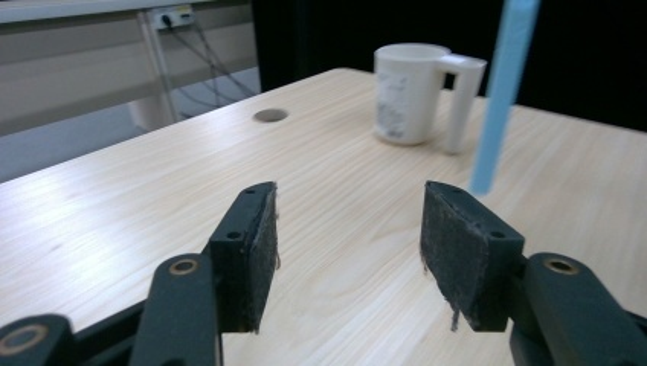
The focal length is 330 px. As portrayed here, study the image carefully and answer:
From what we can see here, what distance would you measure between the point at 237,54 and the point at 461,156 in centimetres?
156.6

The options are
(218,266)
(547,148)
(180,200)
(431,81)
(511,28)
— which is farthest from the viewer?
(547,148)

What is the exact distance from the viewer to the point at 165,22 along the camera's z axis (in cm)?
138.6

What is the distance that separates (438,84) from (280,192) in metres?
0.201

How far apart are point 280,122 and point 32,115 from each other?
126.4 cm

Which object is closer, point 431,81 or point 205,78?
point 431,81

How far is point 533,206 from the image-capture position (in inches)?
11.61

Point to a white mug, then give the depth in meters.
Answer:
(412, 92), 0.344 meters

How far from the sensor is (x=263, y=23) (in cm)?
135.2

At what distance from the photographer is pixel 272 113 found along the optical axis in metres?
0.478

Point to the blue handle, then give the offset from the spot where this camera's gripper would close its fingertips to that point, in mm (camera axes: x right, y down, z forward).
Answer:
[501, 92], offset (81, -54, 55)

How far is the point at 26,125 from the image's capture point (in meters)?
1.201

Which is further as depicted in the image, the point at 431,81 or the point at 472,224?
the point at 431,81

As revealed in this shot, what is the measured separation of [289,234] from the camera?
0.269 metres

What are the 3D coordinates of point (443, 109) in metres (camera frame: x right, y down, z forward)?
(0.174, -0.108, 0.481)

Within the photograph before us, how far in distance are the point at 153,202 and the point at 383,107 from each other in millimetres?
254

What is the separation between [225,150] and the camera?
15.22 inches

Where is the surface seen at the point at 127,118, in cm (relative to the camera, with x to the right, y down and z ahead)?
(-120.2, -39.9, 201.5)

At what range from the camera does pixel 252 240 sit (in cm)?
7.4
